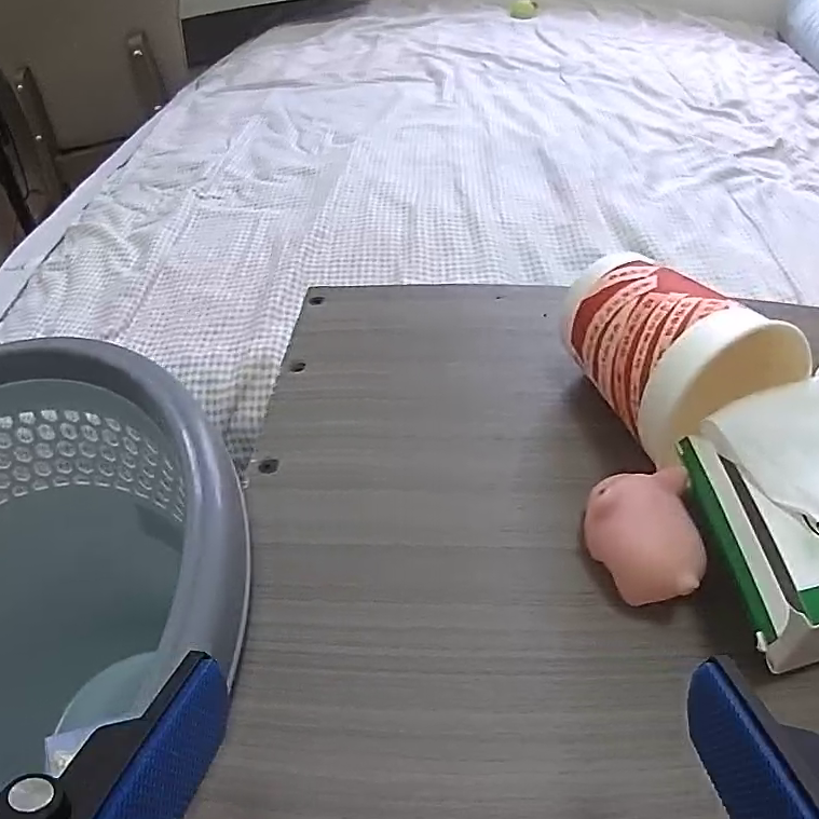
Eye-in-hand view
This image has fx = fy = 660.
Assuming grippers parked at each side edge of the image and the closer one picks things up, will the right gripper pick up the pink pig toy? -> Yes
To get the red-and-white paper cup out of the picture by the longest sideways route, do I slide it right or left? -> Left
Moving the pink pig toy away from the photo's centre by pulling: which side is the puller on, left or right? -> Right
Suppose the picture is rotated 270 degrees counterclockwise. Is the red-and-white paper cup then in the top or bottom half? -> Bottom
